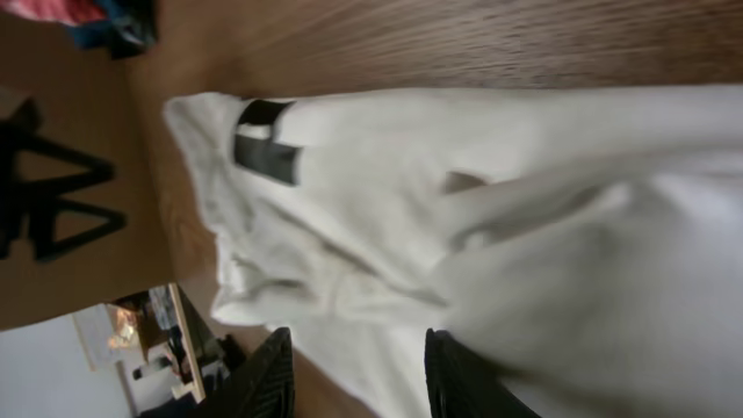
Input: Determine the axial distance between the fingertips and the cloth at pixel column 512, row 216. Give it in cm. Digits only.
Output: 3.6
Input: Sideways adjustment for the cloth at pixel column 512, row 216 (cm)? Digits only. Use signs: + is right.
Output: 4.6
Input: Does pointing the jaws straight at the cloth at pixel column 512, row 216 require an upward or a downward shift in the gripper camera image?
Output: up
